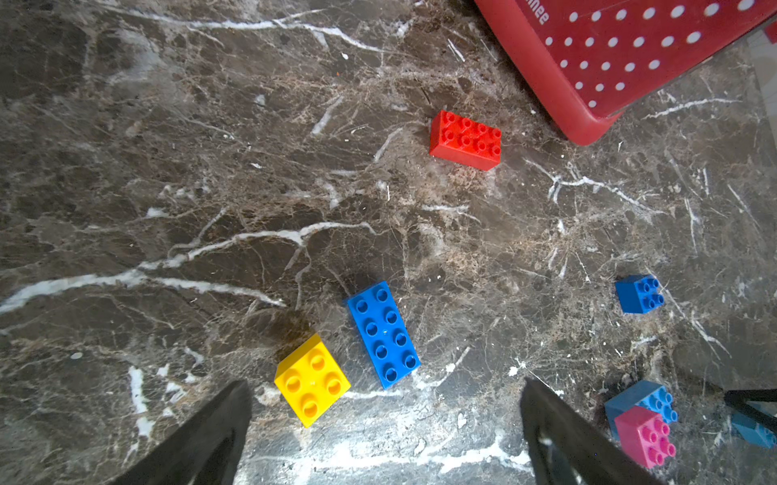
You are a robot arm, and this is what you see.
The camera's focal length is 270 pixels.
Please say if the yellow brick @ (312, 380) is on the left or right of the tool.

Left

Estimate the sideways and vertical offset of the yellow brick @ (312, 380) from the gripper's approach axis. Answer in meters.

Left 0.04 m, then down 0.05 m

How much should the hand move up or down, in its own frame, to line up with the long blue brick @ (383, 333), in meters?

Down 0.05 m

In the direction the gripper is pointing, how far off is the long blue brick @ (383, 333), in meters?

About 0.08 m

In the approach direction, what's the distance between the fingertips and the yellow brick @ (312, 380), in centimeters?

About 4 cm

